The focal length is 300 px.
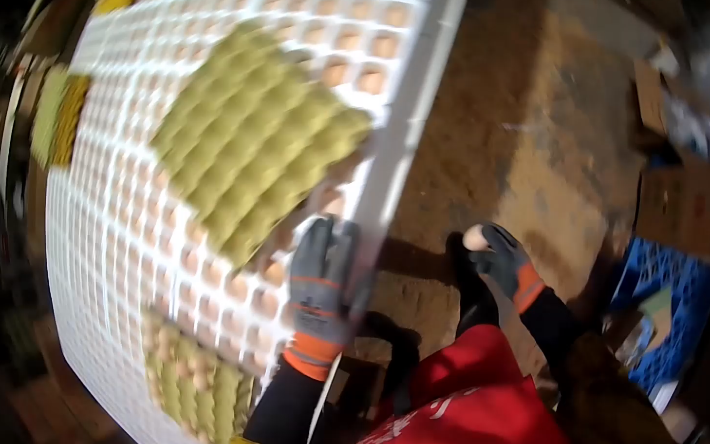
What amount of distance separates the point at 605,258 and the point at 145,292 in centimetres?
177.4

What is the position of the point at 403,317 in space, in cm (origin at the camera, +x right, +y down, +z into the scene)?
(21.4, 42.3, 127.6)

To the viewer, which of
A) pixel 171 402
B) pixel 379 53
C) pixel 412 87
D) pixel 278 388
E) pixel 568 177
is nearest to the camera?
pixel 278 388

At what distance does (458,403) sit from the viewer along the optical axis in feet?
0.85

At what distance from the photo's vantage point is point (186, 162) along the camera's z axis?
0.42 metres

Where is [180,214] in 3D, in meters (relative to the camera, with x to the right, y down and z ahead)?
(-0.323, -0.017, 0.486)

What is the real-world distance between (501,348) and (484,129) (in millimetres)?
934

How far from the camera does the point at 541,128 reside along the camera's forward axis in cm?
111.8

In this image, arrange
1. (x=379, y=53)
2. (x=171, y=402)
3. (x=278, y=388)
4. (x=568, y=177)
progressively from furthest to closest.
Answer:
1. (x=568, y=177)
2. (x=171, y=402)
3. (x=379, y=53)
4. (x=278, y=388)

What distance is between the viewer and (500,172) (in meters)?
1.16

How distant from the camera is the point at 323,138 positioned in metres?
0.37

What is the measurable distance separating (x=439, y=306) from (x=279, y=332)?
3.194ft

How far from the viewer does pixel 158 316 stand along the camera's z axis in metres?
0.51

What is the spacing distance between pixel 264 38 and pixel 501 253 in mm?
494

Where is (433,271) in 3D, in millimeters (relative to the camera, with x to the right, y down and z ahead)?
(333, 213, 1242)

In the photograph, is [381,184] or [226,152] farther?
[381,184]

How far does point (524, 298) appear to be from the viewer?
1.264 ft

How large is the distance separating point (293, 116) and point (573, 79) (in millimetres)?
1434

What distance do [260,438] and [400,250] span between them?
3.361 feet

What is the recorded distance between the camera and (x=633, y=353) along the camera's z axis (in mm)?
799

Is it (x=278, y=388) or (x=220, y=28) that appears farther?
(x=220, y=28)

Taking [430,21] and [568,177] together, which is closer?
[430,21]

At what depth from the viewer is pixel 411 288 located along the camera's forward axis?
1266 mm
